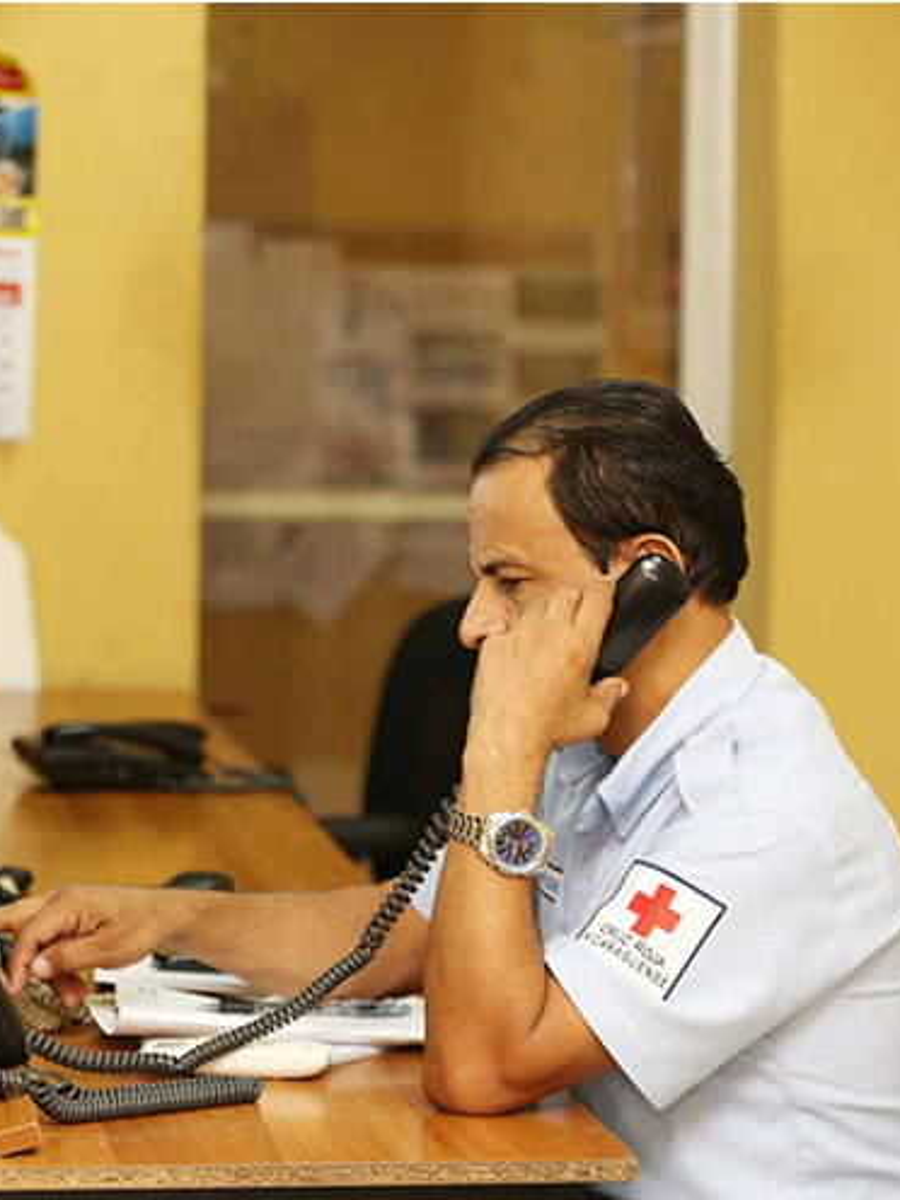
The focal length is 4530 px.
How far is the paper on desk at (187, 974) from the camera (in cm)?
329.0
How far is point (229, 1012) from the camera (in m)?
3.163
